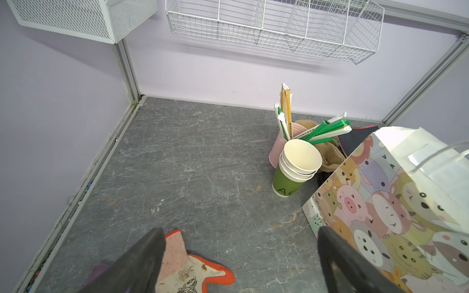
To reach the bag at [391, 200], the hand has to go right.
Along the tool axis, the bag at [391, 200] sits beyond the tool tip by 0.106 m.
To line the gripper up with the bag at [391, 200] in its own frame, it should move 0.212 m right and 0.078 m down.
